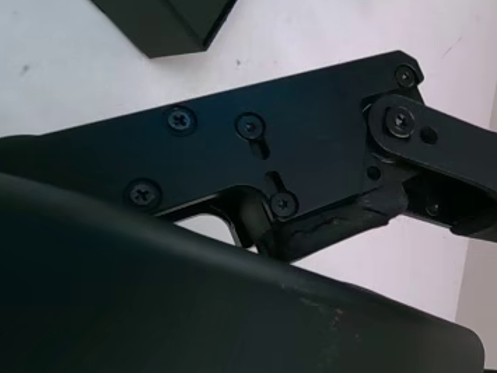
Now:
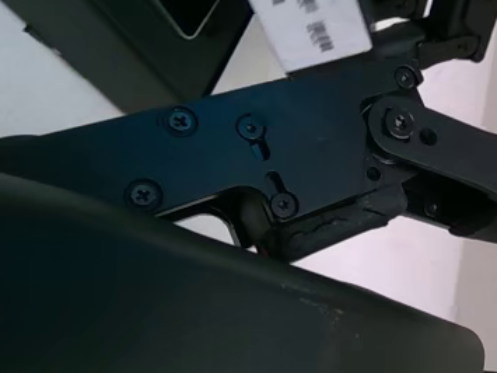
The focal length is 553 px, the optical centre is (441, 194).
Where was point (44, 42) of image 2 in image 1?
out of view
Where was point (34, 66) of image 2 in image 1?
out of view
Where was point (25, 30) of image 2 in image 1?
out of view
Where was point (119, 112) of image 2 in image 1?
[134, 49]
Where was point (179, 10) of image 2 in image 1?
out of view
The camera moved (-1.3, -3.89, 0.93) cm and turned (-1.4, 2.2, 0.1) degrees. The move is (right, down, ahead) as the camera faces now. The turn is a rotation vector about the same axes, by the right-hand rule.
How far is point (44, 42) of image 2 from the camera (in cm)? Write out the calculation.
Match in image 1: out of view, so can't triangulate
Estimated depth ~ 21.2 cm
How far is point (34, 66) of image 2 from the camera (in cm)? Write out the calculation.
Match in image 1: out of view, so can't triangulate
Estimated depth ~ 21.0 cm
